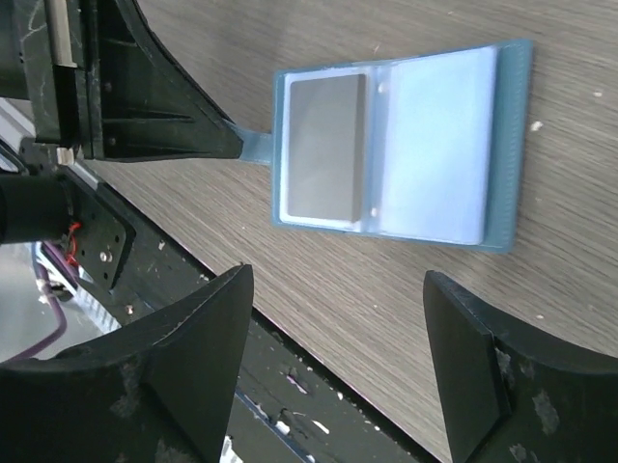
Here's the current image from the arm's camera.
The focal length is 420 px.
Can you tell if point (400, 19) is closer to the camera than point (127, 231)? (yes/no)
yes
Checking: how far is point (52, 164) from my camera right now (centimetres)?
The depth is 43.3 centimetres.
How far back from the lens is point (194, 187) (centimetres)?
33.9 centimetres from the camera.
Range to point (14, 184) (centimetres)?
Roughly 37.6 centimetres.
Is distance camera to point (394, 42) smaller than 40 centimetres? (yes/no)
yes
